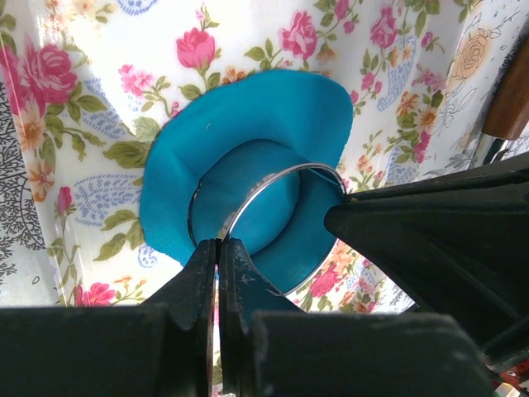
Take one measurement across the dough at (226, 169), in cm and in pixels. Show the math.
Actual span ~ 8.7 cm
Opposite edges: (148, 155), (343, 192)
Apparent span = sqrt((343 - 148)**2 + (192 - 155)**2) = 198 px
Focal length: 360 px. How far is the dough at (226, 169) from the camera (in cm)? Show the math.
Depth = focal length * actual span / apparent span = 360 * 8.7 / 198 = 15.8 cm
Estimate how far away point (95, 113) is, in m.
0.125
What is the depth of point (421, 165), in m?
0.253
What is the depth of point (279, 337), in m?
0.032
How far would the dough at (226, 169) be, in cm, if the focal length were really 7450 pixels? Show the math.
Depth = focal length * actual span / apparent span = 7450 * 8.7 / 198 = 327.3 cm
